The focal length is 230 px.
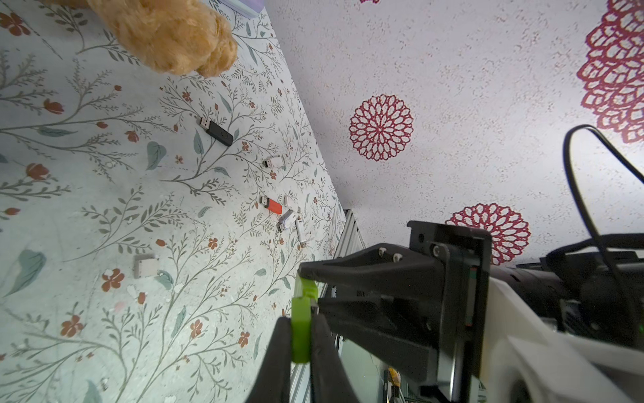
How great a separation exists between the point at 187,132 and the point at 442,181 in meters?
0.672

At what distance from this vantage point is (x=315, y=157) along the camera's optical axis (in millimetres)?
627

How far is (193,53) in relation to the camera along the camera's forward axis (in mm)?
190

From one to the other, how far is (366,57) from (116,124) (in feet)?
1.893

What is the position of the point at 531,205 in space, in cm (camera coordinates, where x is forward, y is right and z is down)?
(62.0, 62.1, 1.5)

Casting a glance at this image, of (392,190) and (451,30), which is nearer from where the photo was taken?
(451,30)

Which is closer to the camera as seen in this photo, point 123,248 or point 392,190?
point 123,248

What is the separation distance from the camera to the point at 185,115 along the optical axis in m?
0.300

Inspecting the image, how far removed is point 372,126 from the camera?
66.2 cm

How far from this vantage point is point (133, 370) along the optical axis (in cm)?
19.6

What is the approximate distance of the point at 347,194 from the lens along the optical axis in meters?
0.784

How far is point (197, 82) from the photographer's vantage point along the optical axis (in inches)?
12.95

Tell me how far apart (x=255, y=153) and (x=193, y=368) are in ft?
0.981

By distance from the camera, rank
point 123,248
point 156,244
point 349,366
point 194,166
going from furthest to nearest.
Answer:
point 349,366, point 194,166, point 156,244, point 123,248

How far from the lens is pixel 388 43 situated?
0.565 meters

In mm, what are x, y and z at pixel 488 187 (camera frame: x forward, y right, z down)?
(635, 514, -31)

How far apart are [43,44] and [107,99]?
5.3 cm

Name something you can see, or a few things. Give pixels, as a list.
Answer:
- drive [307,287]
